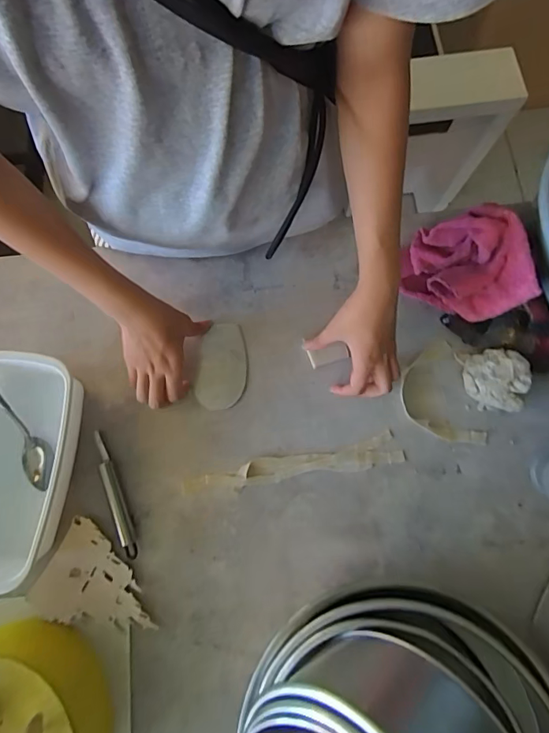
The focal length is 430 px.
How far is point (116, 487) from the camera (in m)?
0.47
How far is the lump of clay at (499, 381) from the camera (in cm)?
48.1
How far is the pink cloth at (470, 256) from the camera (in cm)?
49.1
